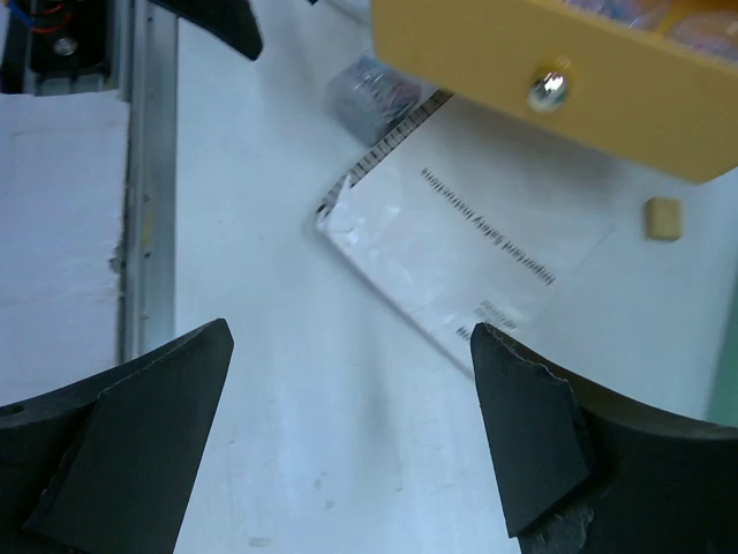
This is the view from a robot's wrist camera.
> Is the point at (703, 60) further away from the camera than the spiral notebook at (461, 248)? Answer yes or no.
no
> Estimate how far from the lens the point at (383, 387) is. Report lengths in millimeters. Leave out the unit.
329
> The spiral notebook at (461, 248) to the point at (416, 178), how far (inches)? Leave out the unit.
2.6
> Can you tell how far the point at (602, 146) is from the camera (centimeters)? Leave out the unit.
26.5
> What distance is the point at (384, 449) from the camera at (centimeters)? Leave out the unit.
31.7
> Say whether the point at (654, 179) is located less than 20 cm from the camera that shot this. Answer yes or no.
no
